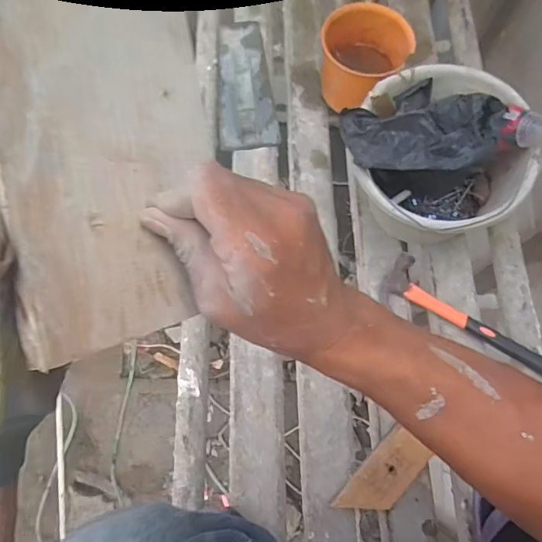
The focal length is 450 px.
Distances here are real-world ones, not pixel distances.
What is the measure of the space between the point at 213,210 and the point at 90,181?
0.063 m

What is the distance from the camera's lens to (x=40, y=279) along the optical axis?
0.191 metres

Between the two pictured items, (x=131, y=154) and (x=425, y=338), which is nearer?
(x=131, y=154)

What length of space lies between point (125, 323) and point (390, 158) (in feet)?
1.375

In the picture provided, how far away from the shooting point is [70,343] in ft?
0.658

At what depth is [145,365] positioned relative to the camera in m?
2.215

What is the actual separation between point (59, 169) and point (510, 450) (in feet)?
0.915

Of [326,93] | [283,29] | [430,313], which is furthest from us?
[283,29]

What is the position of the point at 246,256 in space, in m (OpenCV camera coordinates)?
(-0.012, -0.007, 0.214)

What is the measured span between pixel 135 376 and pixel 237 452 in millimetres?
1714

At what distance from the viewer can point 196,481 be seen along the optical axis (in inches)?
23.54

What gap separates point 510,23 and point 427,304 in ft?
3.953

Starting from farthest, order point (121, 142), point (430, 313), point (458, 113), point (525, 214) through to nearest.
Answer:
point (525, 214)
point (430, 313)
point (458, 113)
point (121, 142)

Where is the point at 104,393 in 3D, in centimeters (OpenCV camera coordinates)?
(-79.4, 58.6, 216.3)

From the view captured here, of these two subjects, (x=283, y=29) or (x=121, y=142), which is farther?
(x=283, y=29)

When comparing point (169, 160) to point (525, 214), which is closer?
point (169, 160)

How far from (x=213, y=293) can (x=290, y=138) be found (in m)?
0.593

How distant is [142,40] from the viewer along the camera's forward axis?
26.8 cm

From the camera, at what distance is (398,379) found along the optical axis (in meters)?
0.256

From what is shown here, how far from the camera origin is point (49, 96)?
20.6 centimetres

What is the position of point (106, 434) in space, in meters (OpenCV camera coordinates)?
(-0.762, 0.759, 2.098)

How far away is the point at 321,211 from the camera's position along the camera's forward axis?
74.5cm

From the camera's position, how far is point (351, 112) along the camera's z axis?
58.9 centimetres
